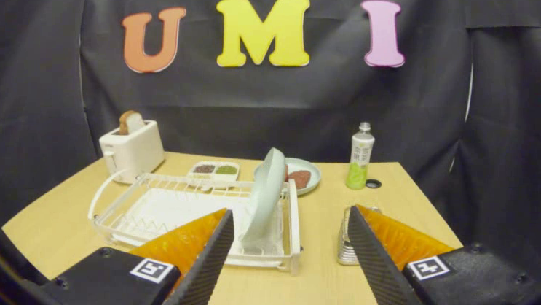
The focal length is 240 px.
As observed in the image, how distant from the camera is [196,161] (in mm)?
830

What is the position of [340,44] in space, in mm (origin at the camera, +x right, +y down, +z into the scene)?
(248, -439, 729)

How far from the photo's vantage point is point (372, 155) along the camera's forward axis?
898 millimetres

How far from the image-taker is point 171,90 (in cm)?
84.1

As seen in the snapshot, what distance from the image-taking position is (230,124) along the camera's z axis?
88.7cm

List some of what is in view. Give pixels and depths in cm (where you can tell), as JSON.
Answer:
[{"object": "metal basket", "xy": [344, 247], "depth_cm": 38.0}, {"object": "bottle", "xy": [360, 156], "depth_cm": 60.2}, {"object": "plate", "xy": [264, 198]}, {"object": "dish rack", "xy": [132, 211], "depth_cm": 49.7}]

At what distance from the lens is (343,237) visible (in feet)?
1.313

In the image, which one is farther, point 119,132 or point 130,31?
point 130,31

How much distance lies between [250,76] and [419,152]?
0.787 m

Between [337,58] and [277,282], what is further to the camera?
[337,58]

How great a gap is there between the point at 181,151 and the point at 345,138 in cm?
67.3

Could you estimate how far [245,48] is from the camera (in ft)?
2.528

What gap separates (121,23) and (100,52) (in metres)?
0.189

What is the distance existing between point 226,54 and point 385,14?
0.629 m

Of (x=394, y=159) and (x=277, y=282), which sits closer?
(x=277, y=282)

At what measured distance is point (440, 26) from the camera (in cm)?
62.3

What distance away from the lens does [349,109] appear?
828mm

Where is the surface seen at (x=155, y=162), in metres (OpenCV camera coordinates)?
(-0.391, 0.051, 0.733)
